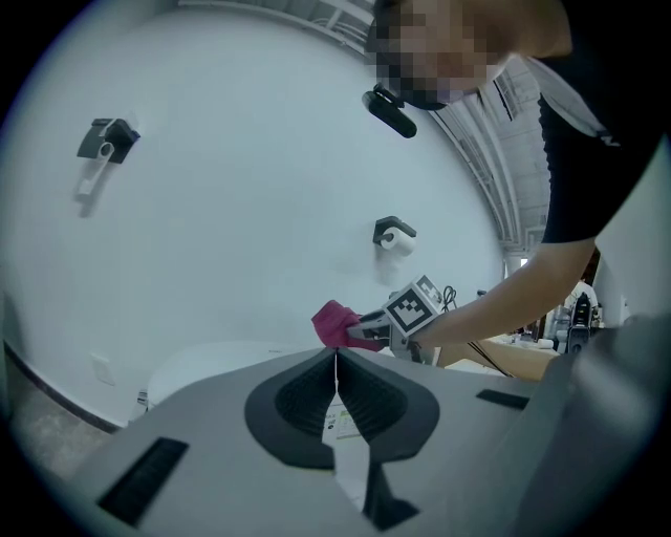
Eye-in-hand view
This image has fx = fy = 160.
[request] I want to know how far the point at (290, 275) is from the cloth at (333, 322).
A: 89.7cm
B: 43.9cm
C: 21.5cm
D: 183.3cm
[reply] C
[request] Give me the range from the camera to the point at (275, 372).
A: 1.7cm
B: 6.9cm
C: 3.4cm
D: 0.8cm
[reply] B
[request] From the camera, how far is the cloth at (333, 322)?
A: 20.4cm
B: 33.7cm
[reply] B
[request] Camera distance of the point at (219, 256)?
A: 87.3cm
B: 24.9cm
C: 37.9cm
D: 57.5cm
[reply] C
